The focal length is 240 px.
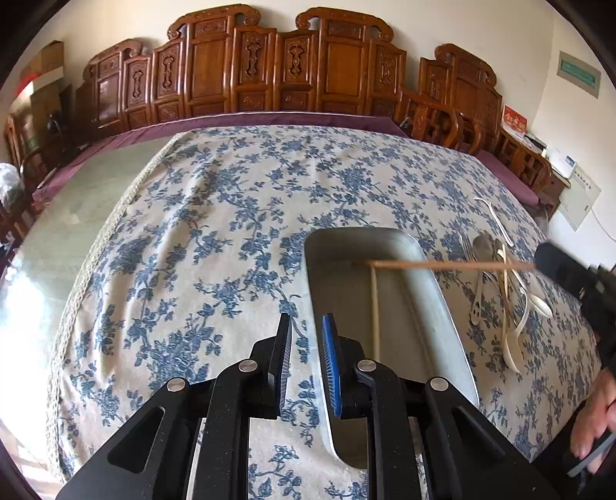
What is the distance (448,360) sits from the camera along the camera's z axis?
0.17 metres

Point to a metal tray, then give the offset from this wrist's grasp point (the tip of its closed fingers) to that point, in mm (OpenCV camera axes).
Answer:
[415,304], offset (118, 11, 106)

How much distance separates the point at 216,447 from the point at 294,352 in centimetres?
16.4

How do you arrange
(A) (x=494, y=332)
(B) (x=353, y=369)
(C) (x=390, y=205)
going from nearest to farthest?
1. (B) (x=353, y=369)
2. (A) (x=494, y=332)
3. (C) (x=390, y=205)

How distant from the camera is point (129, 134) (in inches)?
34.91

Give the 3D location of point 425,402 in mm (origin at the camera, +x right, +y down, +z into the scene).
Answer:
(40, 48, 62)

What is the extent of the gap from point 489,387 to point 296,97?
132.0cm

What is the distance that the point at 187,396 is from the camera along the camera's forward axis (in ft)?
0.20

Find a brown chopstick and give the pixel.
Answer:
[443,264]

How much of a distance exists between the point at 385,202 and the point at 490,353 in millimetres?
273

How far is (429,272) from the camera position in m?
0.21

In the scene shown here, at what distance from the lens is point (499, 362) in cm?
19.6

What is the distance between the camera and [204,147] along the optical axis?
458 mm

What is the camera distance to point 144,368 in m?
0.17

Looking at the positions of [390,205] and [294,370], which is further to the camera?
[390,205]

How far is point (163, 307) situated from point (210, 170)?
27.7 centimetres

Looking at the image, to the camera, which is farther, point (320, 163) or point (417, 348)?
point (320, 163)

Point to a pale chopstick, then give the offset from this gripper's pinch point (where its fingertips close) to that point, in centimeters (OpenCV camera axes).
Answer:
[375,308], offset (7.1, 1.4, 10.6)

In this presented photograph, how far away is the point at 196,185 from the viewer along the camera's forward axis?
34.7cm

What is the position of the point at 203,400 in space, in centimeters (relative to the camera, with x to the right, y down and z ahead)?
(-3.6, 4.9, 6.7)
